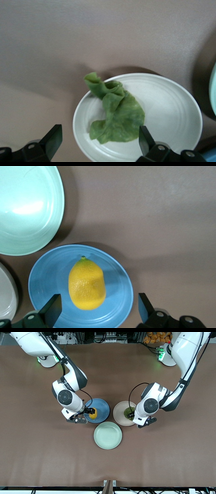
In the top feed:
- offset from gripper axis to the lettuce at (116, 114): 1 inch to the right, then 0 inches up
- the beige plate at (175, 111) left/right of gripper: right
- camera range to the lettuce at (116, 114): 8 inches
